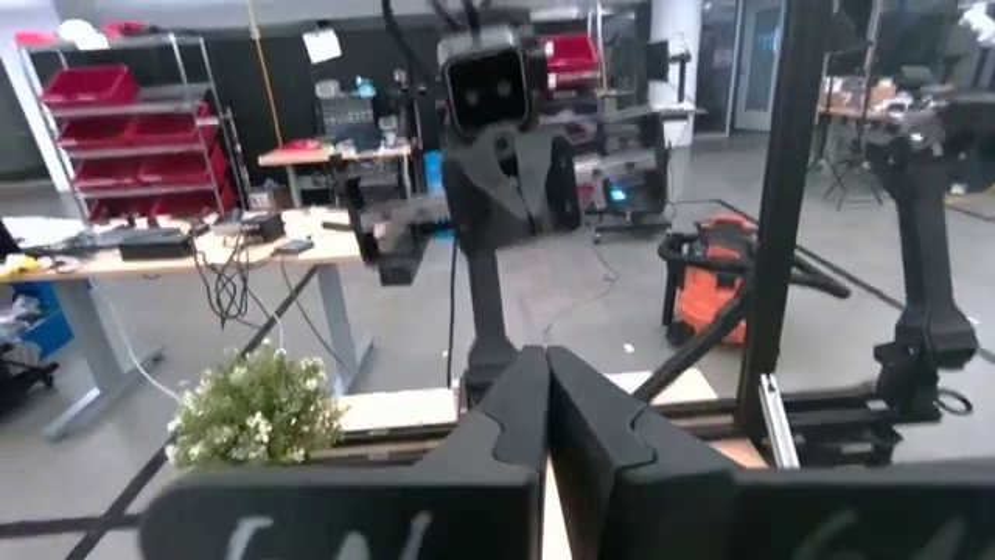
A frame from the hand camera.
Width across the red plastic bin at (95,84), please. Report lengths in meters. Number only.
0.323
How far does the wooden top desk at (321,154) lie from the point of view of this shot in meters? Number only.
4.222
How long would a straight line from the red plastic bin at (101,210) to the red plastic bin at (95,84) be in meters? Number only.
1.050
